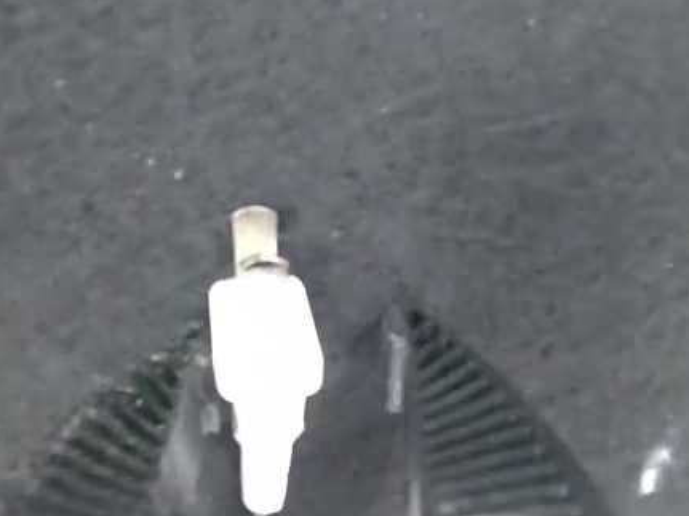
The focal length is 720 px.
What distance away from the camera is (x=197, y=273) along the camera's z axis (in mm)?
109

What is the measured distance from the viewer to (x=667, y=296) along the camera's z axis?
0.13 m

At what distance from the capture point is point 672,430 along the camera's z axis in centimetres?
14.4

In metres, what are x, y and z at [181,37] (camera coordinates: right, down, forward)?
(-0.022, -0.029, 0.095)

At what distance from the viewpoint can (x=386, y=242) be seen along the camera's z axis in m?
0.11

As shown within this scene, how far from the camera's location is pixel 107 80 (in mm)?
95

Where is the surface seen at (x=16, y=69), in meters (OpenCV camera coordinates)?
(-0.043, -0.025, 0.092)

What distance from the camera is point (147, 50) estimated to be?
9.5 cm

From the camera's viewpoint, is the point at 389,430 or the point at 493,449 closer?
the point at 493,449

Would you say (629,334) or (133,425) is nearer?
(133,425)

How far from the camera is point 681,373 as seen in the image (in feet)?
0.46

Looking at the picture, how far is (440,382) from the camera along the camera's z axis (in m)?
0.11

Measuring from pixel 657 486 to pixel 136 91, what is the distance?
12.4 cm

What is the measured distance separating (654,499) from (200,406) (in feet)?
0.32

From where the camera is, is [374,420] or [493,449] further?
[374,420]

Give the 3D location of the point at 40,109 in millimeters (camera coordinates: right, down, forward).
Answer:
(-41, -20, 94)

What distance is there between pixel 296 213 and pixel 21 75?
4.2 cm

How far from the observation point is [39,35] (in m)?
0.09

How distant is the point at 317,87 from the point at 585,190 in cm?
4.7

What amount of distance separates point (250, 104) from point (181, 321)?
3.5 cm

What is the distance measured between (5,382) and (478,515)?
7.1cm
